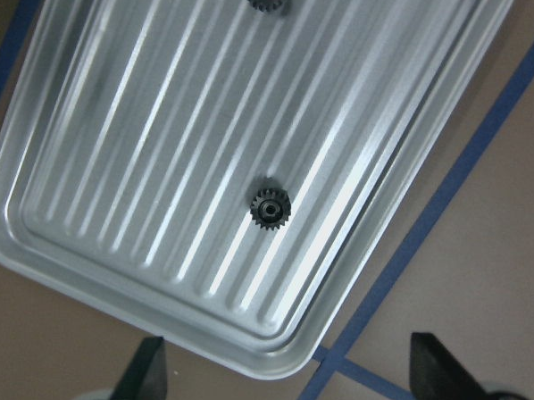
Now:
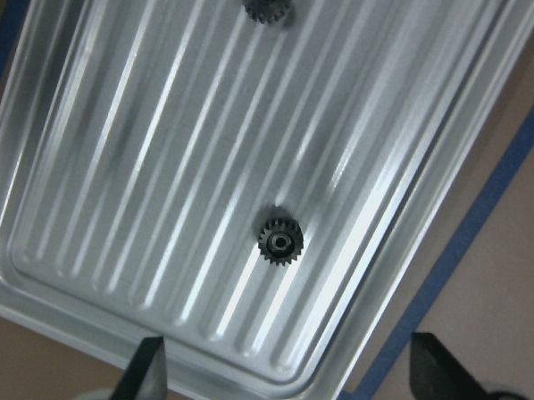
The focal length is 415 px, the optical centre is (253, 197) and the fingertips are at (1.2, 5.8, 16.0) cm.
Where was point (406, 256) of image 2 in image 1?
[381, 225]
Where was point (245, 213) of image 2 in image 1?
[239, 183]
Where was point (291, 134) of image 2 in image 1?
[284, 112]
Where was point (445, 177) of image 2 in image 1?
[418, 155]
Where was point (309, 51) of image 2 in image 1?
[303, 38]
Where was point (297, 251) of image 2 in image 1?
[285, 217]
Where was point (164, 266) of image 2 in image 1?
[164, 229]
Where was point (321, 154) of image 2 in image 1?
[310, 132]
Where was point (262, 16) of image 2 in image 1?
[262, 5]
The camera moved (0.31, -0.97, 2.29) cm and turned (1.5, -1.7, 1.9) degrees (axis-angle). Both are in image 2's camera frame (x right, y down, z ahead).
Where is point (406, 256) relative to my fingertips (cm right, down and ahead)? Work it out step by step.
Same point in image 1: (381, 225)
Lens distortion: small
Corrected for the turn = (381, 225) rotated by (-1.5, 1.7, -1.9) degrees = (396, 232)
Disparity in y = 232 - 256 = -24 px
Pixels from centre = 232 - 197 = 35 px
Depth = (focal length * move down - pixels from centre * move ahead) / disparity = (415 * (-0.97) - 35 * 2.29) / (-24) = (-402.55 - 80.15) / (-24) = -482.7 / (-24) = 20.1 cm
Right of the camera = (x - centre x) * depth / focal length = (406 - 253) * 20.1 / 415 = 7.4 cm
Down from the camera = (y - centre y) * depth / focal length = (256 - 197) * 20.1 / 415 = 2.9 cm
Offset = (right, down, depth) - fingertips = (7.4, 2.9, 20.1) - (1.2, 5.8, 16.0) = (6.2, -2.9, 4.1) cm
Between the fingers? no
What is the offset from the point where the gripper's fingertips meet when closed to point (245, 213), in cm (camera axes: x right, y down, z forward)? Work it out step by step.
Same point in image 1: (239, 183)
Lens distortion: small
Corrected for the turn = (239, 183) rotated by (-1.5, 1.7, -1.9) degrees = (251, 194)
Disparity in y = 194 - 213 = -19 px
Pixels from centre = 194 - 197 = -3 px
Depth = (focal length * move down - pixels from centre * move ahead) / disparity = (415 * (-0.97) - (-3) * 2.29) / (-19) = (-402.55 - (-6.87)) / (-19) = -395.68 / (-19) = 20.8 cm
Right of the camera = (x - centre x) * depth / focal length = (245 - 253) * 20.8 / 415 = -0.4 cm
Down from the camera = (y - centre y) * depth / focal length = (213 - 197) * 20.8 / 415 = 0.8 cm
Offset = (right, down, depth) - fingertips = (-0.4, 0.8, 20.8) - (1.2, 5.8, 16.0) = (-1.6, -5.0, 4.8) cm
Between the fingers? no
